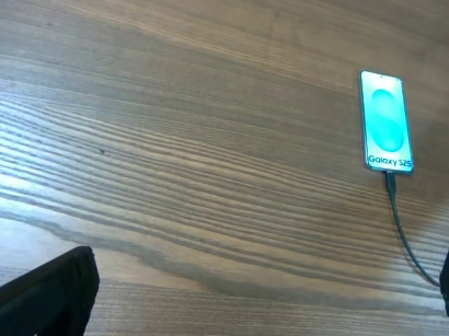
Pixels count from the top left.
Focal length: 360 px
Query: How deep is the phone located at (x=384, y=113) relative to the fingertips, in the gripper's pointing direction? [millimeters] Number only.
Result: 389
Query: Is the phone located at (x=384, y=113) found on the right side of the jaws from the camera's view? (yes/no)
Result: yes
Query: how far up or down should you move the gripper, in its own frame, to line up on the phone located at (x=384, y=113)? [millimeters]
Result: down: 112
